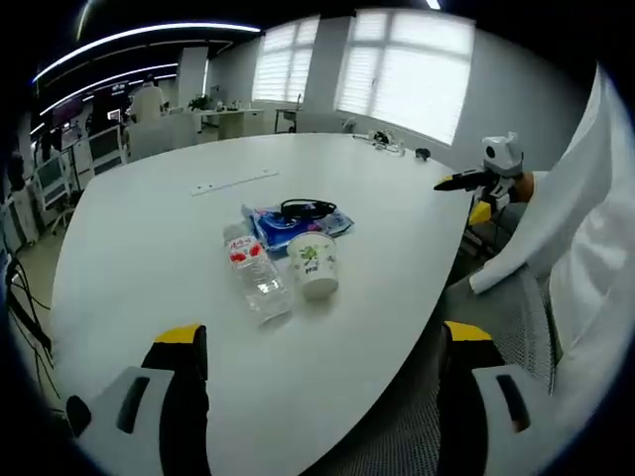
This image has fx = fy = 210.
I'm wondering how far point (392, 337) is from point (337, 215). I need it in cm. approx. 28.1 cm
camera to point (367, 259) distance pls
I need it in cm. approx. 38.9 cm
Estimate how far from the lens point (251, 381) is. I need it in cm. approx. 18.2 cm
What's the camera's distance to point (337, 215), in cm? approx. 45.8 cm
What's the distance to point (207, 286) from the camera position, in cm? approx. 27.4 cm
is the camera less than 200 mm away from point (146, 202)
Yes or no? no
